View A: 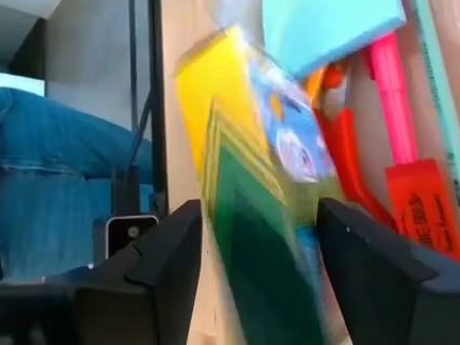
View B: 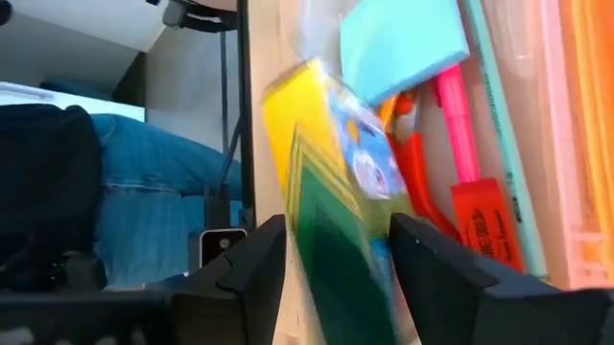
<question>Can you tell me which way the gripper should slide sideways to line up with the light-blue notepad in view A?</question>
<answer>right</answer>
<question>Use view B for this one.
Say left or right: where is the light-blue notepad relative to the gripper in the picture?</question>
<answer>right</answer>
